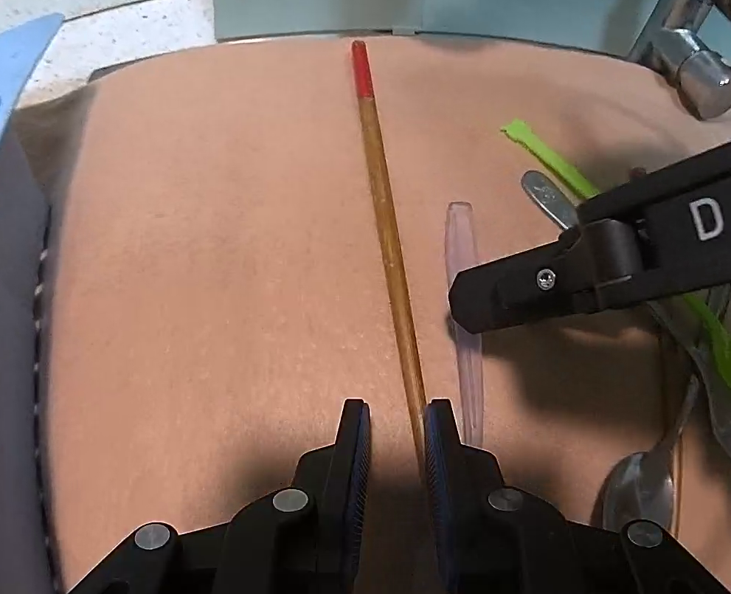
Does the point at x=389, y=309 or the point at x=333, y=463 sit farther from the camera? That would be the point at x=389, y=309.
Checking: how far is the point at x=71, y=405 from the point at x=333, y=156? Roughly is fine. Roughly 142 mm in a straight line.
nearer the camera? the point at x=417, y=102 or the point at x=459, y=488 It looks like the point at x=459, y=488 is nearer.
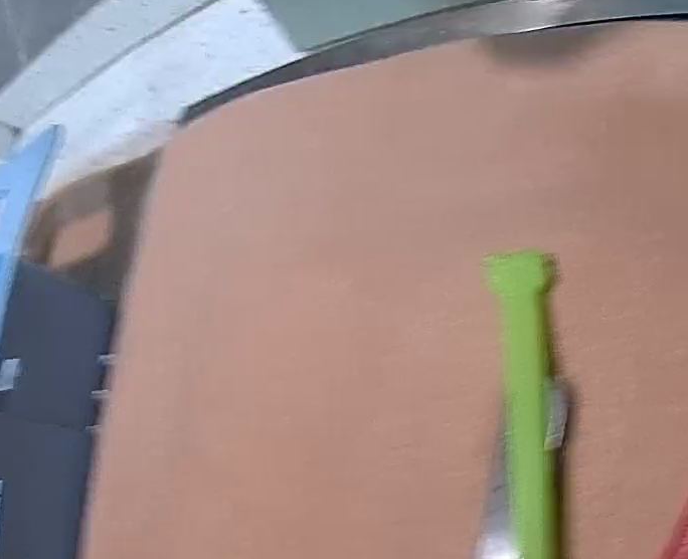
Does the point at x=682, y=65 or the point at x=71, y=29 sit farther from the camera? That would be the point at x=71, y=29.
Checking: how far is the point at x=682, y=65 from the point at x=322, y=260? Roughly is fine. Roughly 121 mm in a straight line.
nearer the camera? the point at x=627, y=248 or the point at x=322, y=260 It looks like the point at x=627, y=248 is nearer.
